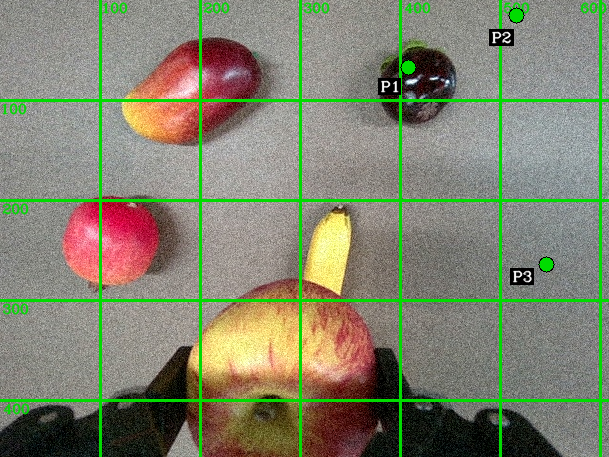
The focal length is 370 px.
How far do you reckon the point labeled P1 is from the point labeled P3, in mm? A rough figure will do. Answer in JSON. {"answer_mm": 237}
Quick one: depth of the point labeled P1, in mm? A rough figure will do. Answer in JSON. {"answer_mm": 288}
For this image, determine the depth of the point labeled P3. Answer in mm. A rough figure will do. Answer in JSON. {"answer_mm": 361}
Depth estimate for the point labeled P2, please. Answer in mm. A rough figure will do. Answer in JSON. {"answer_mm": 322}
